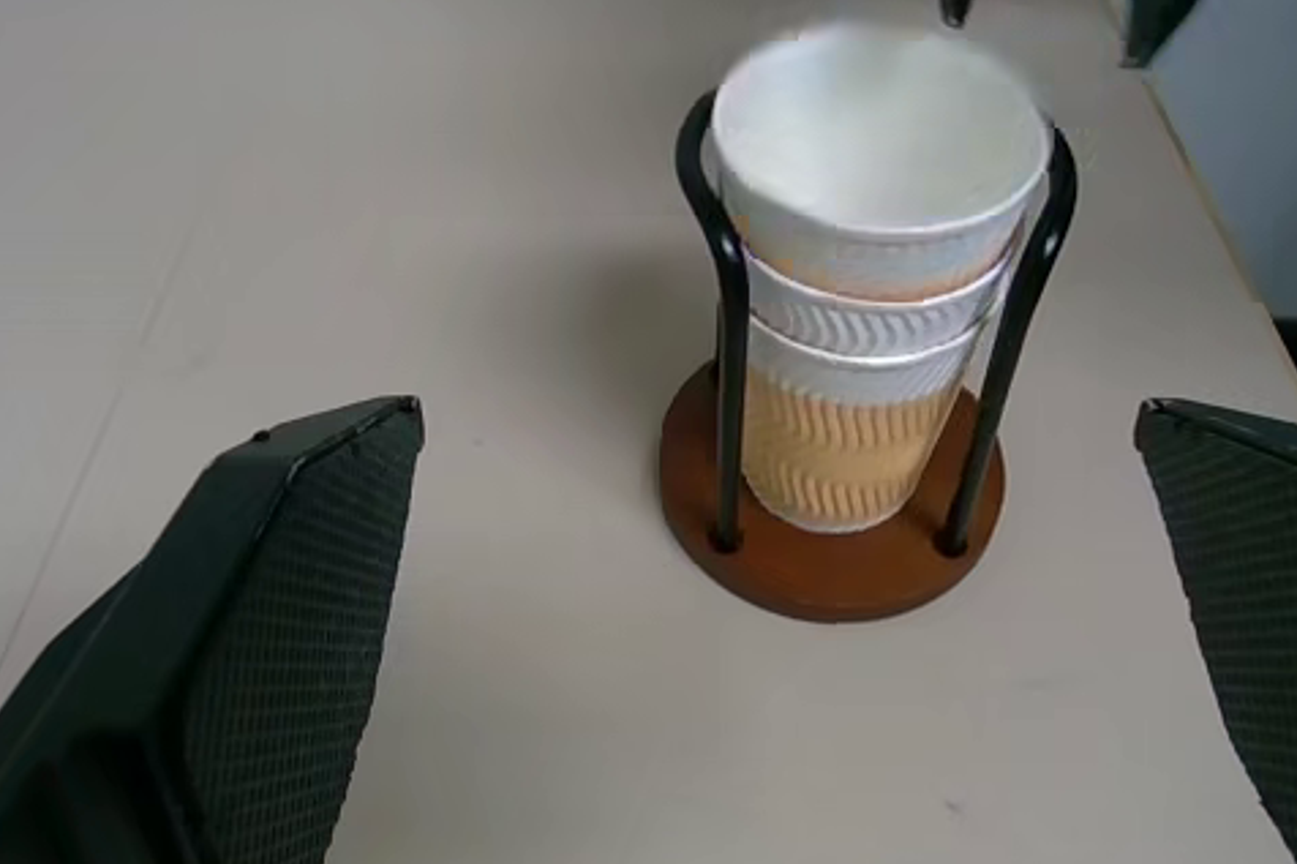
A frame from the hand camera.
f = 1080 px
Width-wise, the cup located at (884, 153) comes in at 7cm.
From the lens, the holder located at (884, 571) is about 29cm away.
